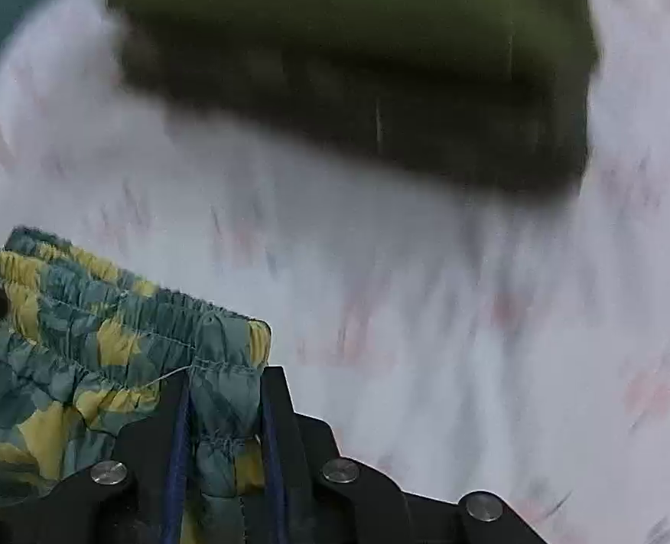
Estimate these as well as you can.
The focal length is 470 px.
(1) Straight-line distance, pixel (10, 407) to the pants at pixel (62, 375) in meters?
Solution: Roughly 0.028 meters.
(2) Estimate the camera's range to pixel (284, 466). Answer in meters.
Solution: 0.088 meters from the camera.
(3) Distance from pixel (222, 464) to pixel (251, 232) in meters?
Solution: They're about 0.174 meters apart.
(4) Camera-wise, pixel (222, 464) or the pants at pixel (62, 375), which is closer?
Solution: The closer one is pixel (222, 464).
